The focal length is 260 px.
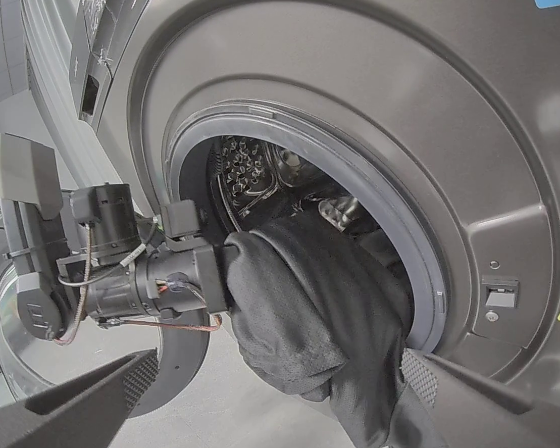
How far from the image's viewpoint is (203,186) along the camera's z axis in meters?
0.332

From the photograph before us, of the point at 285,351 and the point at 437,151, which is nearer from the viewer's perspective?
the point at 437,151

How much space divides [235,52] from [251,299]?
162 mm

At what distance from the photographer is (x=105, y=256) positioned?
204 mm

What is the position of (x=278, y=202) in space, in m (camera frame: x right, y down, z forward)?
(-0.002, -0.048, 0.581)

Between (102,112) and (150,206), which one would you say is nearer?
(102,112)

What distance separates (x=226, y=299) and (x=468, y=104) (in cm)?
19.0

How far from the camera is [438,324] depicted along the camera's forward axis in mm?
165

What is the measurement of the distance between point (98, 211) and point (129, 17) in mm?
164

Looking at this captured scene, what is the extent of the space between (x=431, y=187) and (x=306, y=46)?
95 mm

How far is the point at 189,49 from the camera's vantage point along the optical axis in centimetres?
15.9

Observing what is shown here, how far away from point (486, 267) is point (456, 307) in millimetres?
41

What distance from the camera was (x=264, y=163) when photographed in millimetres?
583

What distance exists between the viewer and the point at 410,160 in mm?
123

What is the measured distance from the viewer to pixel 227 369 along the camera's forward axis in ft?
2.582

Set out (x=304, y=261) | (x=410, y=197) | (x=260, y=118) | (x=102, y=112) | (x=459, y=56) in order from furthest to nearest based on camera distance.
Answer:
(x=102, y=112)
(x=304, y=261)
(x=260, y=118)
(x=410, y=197)
(x=459, y=56)

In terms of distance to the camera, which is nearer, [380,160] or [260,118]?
[380,160]

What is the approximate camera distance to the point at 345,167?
142 millimetres

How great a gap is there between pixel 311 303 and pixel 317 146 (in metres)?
0.103

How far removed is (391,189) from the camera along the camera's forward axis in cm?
13.5

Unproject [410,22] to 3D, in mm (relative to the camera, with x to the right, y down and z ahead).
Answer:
(51, -78, 80)

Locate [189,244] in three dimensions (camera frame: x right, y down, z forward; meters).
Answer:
(-0.078, 0.017, 0.218)

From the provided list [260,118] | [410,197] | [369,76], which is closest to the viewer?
[369,76]
